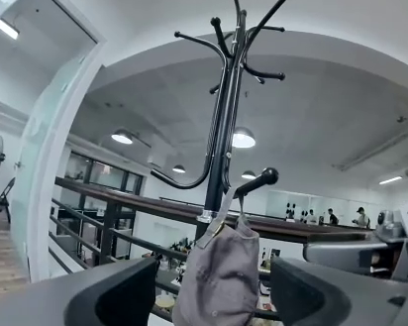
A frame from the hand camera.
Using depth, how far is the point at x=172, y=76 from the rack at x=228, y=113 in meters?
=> 3.008
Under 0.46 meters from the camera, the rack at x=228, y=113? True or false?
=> True
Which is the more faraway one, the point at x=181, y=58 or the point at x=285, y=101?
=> point at x=285, y=101
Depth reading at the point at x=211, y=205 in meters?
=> 0.273
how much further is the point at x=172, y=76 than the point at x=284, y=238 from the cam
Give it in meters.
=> 2.313
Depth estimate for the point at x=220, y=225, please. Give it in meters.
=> 0.191
